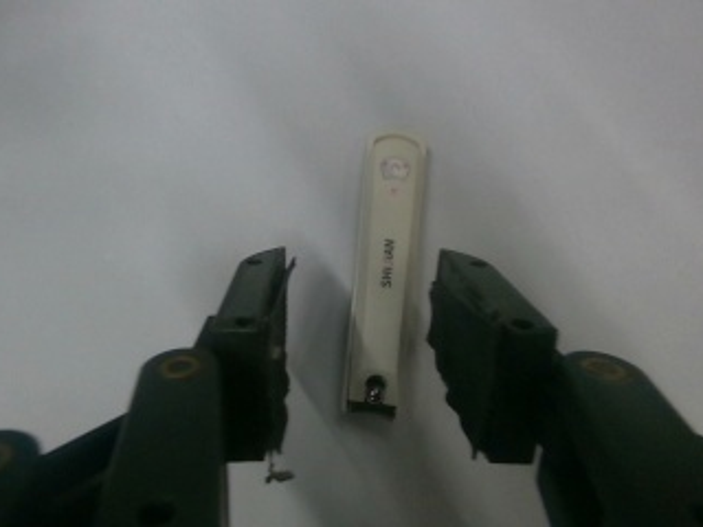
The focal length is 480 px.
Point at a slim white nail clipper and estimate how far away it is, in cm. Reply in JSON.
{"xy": [396, 157], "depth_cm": 12.7}
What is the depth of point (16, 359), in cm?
12.5
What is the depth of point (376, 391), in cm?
11.5
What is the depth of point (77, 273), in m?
0.13
